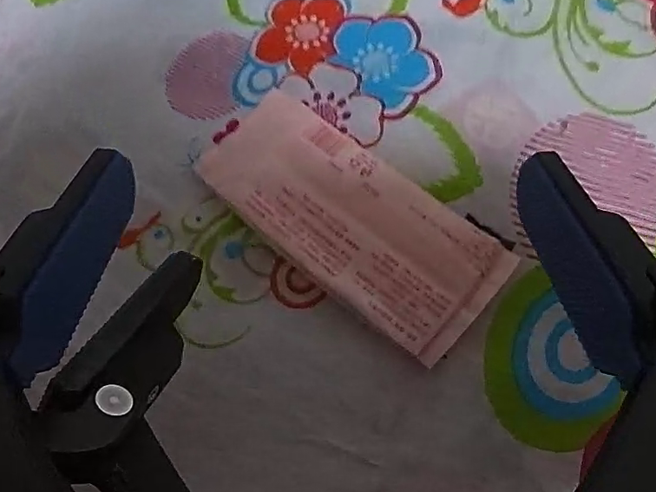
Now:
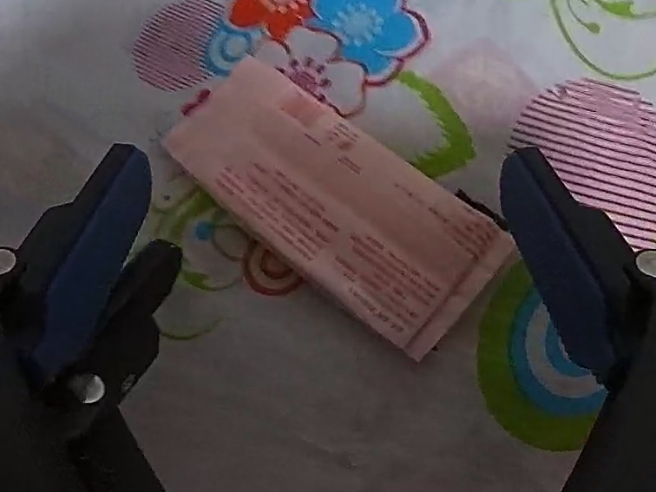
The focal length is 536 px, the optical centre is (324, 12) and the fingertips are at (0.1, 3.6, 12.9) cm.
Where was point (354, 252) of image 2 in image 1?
[373, 269]
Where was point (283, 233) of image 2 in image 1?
[309, 252]
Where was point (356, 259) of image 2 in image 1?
[375, 275]
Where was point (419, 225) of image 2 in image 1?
[432, 245]
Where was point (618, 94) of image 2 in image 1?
[615, 127]
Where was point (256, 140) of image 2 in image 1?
[283, 166]
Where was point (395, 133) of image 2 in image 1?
[410, 162]
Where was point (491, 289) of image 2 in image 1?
[496, 303]
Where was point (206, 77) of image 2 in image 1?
[234, 108]
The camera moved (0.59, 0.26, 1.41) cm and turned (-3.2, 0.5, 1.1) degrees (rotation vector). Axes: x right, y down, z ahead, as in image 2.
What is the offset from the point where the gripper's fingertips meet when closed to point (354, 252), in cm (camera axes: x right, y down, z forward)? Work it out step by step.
Same point in image 1: (373, 269)
Lens distortion: too large to triangulate
Depth by eye ≈ 11.8 cm
Right of the camera ≈ 0.7 cm
Down from the camera ≈ 5.7 cm
From the fingertips = (right, down, depth) - fingertips = (0.7, 5.7, 11.8) - (0.1, 3.6, 12.9) = (0.6, 2.1, -1.1) cm
Between the fingers? maybe
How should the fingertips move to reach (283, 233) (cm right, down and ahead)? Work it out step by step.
Same point in image 1: (309, 252)
Lens distortion: large, but it has little effect on this depth
With the camera's turn undone = (309, 252) rotated by (3.2, -0.5, -1.1) degrees = (309, 217)
Parallax in x = 309 - 283 = 26 px
Pixels from centre = 309 - 324 = -15 px
Depth = (focal length × move right - pixels from centre × move ahead) / parallax = (536 × 0.59 - (-15) × 1.41) / 26 = (316.24 - (-21.15)) / 26 = 337.39 / 26 = 13.0 cm
Right of the camera ≈ -1.1 cm
Down from the camera ≈ 5.7 cm
From the fingertips = (right, down, depth) - fingertips = (-1.1, 5.7, 13.0) - (0.1, 3.6, 12.9) = (-1.2, 2.1, 0.1) cm
Between the fingers? no
